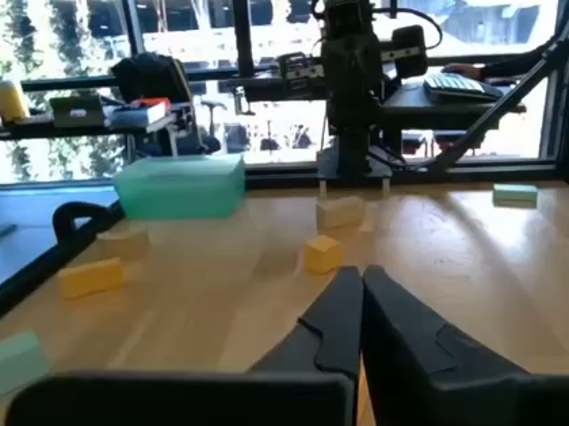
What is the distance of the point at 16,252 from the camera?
3.117 metres

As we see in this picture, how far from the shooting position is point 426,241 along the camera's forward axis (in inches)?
21.08

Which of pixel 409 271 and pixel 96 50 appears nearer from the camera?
pixel 409 271

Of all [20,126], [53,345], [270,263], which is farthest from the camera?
[20,126]

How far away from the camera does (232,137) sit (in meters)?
3.173

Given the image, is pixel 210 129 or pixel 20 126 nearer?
pixel 20 126

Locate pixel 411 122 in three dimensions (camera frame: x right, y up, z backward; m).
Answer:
(0.315, 0.224, -1.063)

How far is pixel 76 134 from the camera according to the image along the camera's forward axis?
215.8 centimetres

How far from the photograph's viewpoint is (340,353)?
0.063 meters

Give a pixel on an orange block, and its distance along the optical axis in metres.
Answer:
(321, 252), 0.478 metres

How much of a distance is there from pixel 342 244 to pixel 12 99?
2.506 metres

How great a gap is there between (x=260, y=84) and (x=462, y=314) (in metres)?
0.405

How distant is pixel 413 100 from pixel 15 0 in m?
3.215

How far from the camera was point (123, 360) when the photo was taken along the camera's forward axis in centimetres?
37.9

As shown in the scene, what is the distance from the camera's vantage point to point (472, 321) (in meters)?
0.378

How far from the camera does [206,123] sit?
10.452 feet

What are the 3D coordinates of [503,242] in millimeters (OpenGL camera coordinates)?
(266, -36, -512)

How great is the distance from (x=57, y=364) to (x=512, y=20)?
10.510 feet
